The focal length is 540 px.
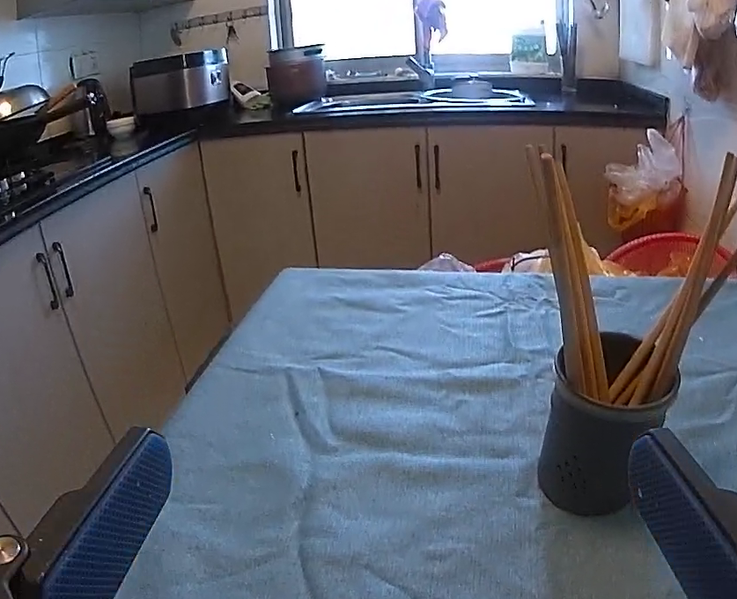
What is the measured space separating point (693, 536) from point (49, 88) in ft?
6.633

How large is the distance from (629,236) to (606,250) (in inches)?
8.81

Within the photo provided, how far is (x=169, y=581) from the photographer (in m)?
0.292

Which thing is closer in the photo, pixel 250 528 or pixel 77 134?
pixel 250 528

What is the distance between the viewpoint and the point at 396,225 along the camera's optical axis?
64.13 inches

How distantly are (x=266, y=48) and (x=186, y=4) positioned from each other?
420 millimetres

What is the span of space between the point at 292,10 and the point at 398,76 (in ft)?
1.764

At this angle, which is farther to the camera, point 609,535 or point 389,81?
point 389,81

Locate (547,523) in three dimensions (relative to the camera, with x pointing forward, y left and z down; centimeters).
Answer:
(32.1, -11.5, 14.9)

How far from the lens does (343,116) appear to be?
1.507m

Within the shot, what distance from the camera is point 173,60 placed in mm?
1486

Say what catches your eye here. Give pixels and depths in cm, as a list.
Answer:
- table [372, 482]: 37.1 cm
- dark round holder [609, 429]: 28.1 cm

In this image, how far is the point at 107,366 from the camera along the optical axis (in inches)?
47.93

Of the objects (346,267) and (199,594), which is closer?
(199,594)

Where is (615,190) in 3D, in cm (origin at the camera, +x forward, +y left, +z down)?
(128.4, -64.2, -28.0)

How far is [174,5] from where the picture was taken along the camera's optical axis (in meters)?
1.915

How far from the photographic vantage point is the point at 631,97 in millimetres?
1579

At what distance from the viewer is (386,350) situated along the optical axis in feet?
1.721
